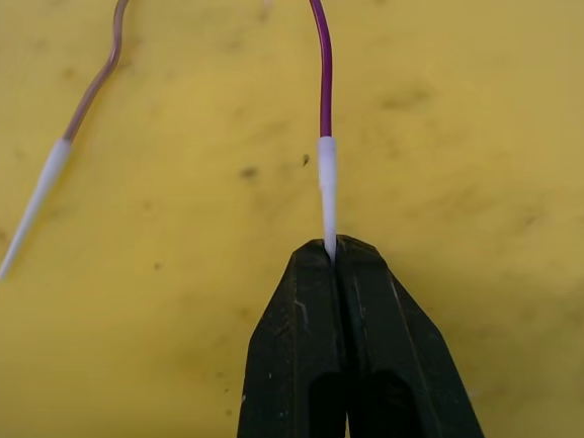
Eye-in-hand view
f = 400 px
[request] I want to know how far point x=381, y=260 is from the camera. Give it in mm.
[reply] 82 millimeters
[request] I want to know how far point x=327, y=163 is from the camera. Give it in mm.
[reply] 103 millimeters
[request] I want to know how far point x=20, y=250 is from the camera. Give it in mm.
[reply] 120 millimeters
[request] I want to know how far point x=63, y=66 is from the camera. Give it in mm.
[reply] 140 millimeters
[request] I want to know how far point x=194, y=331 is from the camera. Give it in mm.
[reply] 107 millimeters
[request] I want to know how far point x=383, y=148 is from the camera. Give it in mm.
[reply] 115 millimeters
